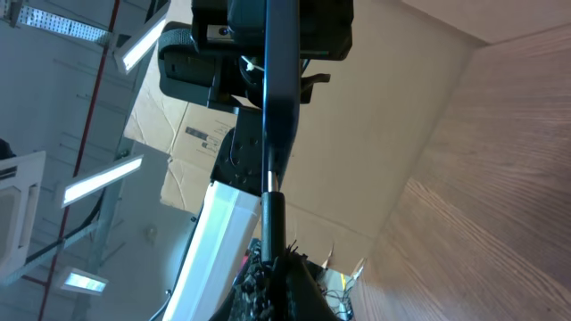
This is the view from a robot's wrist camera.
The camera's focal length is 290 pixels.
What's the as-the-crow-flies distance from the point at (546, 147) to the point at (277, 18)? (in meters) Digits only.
0.563

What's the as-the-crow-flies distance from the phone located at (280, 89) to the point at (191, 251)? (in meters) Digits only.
0.260

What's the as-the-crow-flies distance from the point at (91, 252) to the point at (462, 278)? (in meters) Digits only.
4.846

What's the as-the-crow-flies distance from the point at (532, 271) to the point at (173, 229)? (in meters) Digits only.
4.145

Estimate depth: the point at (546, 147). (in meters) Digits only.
0.451

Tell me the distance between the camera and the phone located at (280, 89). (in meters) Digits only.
0.065

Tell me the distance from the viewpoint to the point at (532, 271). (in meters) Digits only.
0.397

